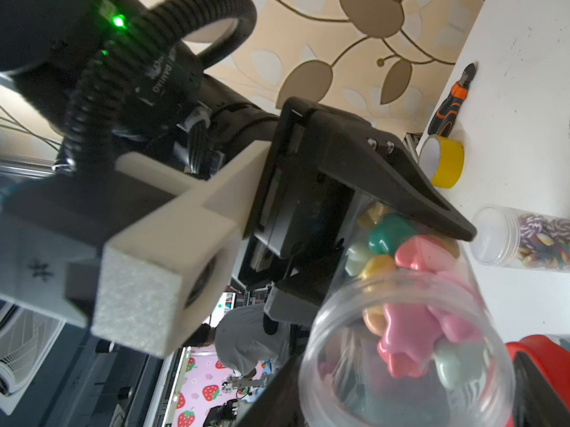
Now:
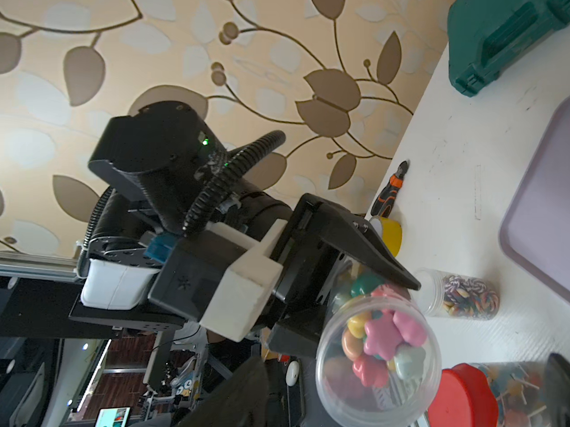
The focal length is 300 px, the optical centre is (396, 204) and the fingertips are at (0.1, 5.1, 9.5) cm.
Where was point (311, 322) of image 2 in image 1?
[324, 279]
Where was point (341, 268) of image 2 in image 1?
[362, 205]
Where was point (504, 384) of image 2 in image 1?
out of view
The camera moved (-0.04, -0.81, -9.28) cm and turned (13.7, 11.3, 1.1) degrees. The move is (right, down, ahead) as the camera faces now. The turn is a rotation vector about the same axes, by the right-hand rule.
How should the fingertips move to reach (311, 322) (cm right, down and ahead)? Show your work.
In image 1: (324, 279)
Lens distortion: small
Without the rotation = (324, 279) rotated by (-13.7, -11.3, -1.1) degrees = (248, 374)
Shift in x = 248 - 311 = -63 px
Pixels from centre = 248 - 396 = -148 px
Depth = (focal length · move right - pixels from centre · move ahead) / shift = (300 · (-0.04) - (-148) · (-9.28)) / (-63) = (-12 - 1373.44) / (-63) = -1385.44 / (-63) = 22.0 cm
Right of the camera ≈ -6.3 cm
Down from the camera ≈ 8.0 cm
Offset = (right, down, depth) - fingertips = (-6.3, 8.0, 22.0) - (0.1, 5.1, 9.5) = (-6.4, 2.9, 12.5) cm
Between the fingers? no
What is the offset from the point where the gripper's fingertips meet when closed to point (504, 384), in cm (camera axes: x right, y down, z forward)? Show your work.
In image 1: out of view, so can't triangulate
Depth ≈ 29.9 cm
Right of the camera ≈ 10.7 cm
Down from the camera ≈ 16.8 cm
Offset = (right, down, depth) - fingertips = (10.7, 16.8, 29.9) - (0.1, 5.1, 9.5) = (10.6, 11.7, 20.4) cm
Between the fingers? no
